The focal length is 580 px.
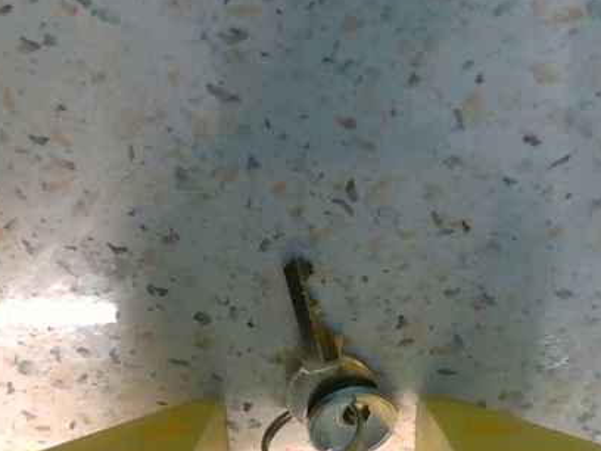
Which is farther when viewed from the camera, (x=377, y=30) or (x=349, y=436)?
(x=349, y=436)

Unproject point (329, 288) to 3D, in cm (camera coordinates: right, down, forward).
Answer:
(0.4, 0.9, 8.4)

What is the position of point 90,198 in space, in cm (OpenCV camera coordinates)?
(-2.9, -0.4, 7.9)

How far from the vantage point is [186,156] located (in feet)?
0.252

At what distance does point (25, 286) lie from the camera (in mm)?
85

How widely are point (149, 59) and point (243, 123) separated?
1.4 cm

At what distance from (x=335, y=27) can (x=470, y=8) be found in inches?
0.65

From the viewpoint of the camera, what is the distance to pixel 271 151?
0.076m

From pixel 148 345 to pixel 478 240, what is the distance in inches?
2.02

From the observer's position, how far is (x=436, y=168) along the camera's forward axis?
76 mm

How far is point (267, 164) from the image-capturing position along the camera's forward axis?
7.7 cm

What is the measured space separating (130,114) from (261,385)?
0.045m

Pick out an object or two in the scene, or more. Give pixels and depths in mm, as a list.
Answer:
- key (310, 330): 85 mm

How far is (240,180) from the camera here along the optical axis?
0.255 ft

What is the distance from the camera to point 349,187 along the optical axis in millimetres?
78

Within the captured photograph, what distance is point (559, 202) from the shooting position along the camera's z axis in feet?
0.255
